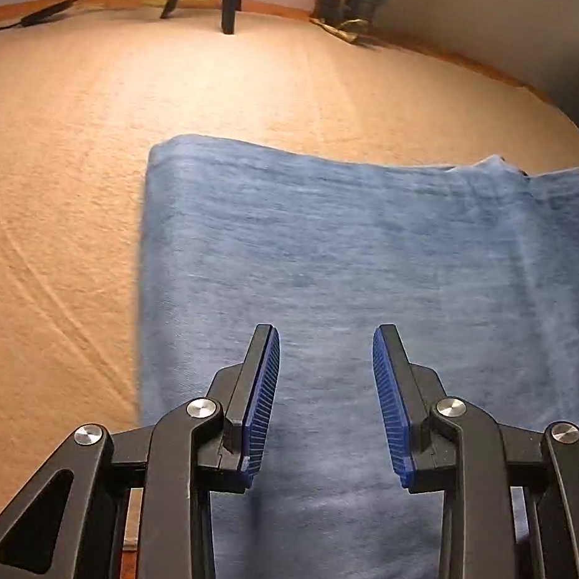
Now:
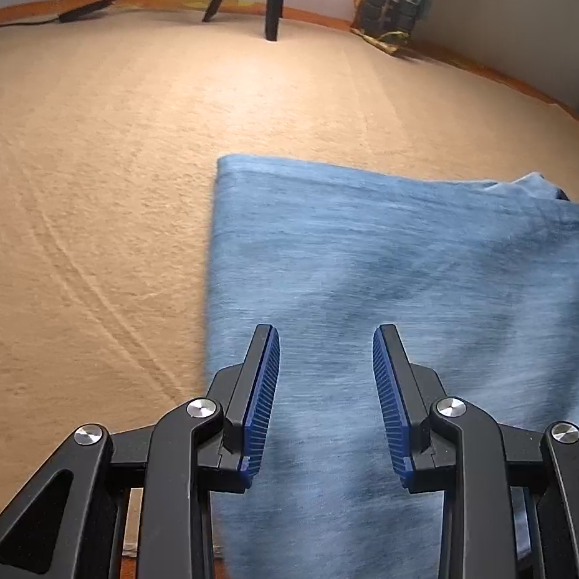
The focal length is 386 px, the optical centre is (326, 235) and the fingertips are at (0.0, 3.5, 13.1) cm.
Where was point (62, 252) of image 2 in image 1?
[17, 253]
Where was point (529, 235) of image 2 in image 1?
[492, 218]
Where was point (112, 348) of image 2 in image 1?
[63, 344]
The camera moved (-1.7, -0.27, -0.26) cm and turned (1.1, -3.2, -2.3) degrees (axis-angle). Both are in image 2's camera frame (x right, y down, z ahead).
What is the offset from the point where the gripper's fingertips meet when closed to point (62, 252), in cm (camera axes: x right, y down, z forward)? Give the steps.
In image 1: (17, 253)
Lens distortion: too large to triangulate
Estimated depth: about 15.9 cm
Right of the camera: about -13.2 cm
Down from the camera: about 0.9 cm
Offset = (right, down, depth) - fingertips = (-13.2, 0.9, 15.9) - (0.0, 3.5, 13.1) = (-13.2, -2.6, 2.8) cm
Between the fingers? no
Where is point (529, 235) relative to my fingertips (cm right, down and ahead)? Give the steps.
In image 1: (492, 218)
Lens distortion: too large to triangulate
Estimated depth: about 24.9 cm
Right of the camera: about 14.6 cm
Down from the camera: about 0.0 cm
Offset = (right, down, depth) - fingertips = (14.6, 0.0, 24.9) - (0.0, 3.5, 13.1) = (14.6, -3.5, 11.8) cm
Between the fingers? no
